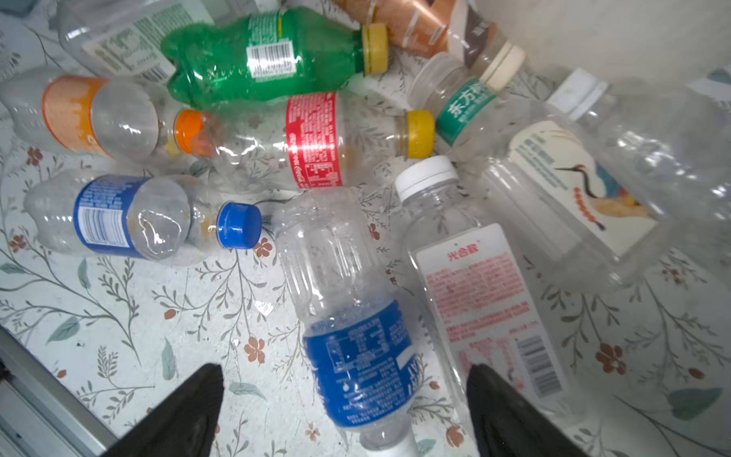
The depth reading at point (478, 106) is 17.3 cm.
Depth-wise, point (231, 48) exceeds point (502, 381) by 8.9 cm.
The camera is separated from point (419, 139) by 17.7 cm.
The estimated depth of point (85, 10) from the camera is 17.3 cm.
